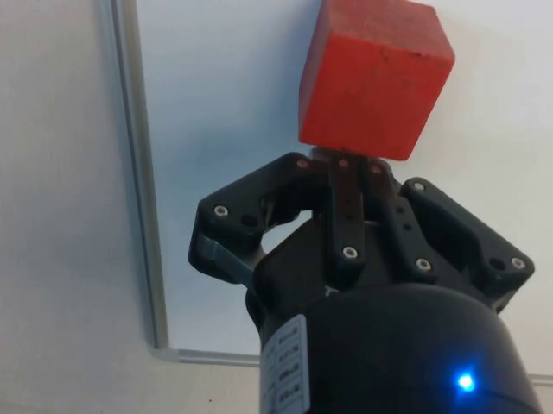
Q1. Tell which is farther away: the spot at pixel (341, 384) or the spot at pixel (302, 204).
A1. The spot at pixel (302, 204)

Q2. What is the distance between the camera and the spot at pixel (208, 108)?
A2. ~0.272 m

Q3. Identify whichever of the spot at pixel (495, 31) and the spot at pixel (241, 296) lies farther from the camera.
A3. The spot at pixel (241, 296)

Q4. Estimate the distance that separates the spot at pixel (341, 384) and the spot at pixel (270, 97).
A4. ~0.191 m

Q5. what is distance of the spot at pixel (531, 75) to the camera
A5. ~0.249 m

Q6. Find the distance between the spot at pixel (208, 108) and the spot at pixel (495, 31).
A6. ~0.140 m

